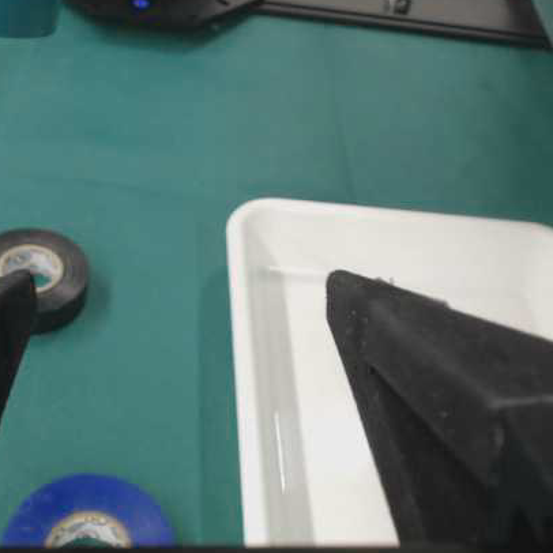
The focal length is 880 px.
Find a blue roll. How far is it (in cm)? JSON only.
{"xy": [82, 510], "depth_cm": 38.3}
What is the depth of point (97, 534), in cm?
38.5
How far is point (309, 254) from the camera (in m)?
0.529
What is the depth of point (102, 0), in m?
0.704
